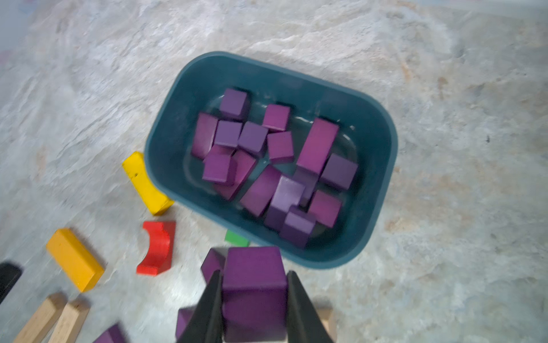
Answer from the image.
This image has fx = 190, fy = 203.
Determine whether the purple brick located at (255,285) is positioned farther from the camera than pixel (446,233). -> no
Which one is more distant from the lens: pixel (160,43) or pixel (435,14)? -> pixel (160,43)
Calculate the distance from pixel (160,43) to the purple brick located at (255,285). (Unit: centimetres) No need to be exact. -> 37 cm
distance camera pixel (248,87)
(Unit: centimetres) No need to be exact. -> 25 cm
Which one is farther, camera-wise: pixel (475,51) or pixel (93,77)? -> pixel (93,77)
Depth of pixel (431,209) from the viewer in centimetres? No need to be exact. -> 21 cm
